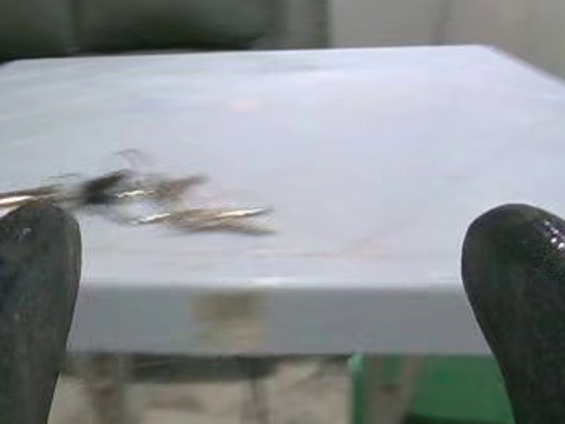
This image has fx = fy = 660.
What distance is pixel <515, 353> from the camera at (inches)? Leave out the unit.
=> 3.6
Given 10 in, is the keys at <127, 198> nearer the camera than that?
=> no
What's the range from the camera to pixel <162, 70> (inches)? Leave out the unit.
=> 35.3
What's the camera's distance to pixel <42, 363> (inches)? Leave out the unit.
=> 3.2
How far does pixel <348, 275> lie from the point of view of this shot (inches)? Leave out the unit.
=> 13.1
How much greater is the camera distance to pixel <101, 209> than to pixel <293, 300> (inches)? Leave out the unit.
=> 3.2
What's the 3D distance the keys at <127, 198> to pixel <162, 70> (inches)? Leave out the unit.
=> 20.4
